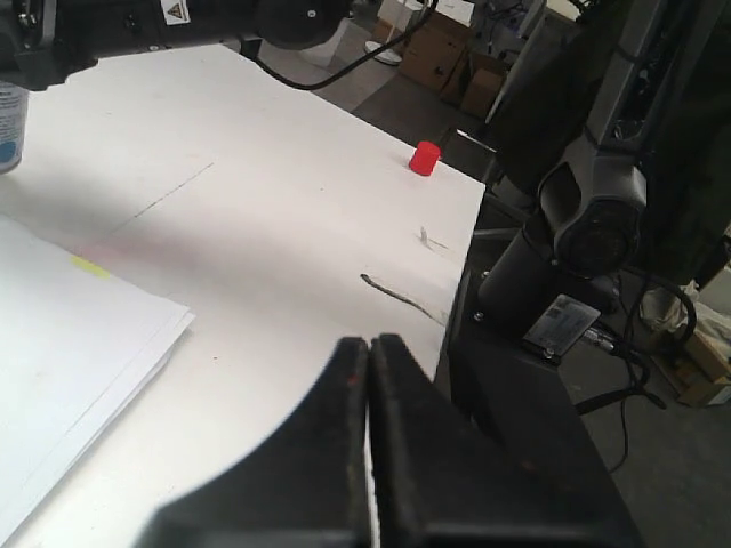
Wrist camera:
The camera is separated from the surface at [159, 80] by 0.679 m.
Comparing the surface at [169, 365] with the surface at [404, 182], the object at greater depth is the surface at [404, 182].
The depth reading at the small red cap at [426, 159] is 0.752 m.
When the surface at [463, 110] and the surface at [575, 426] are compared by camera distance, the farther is the surface at [463, 110].
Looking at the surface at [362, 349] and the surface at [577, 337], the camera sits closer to the surface at [362, 349].
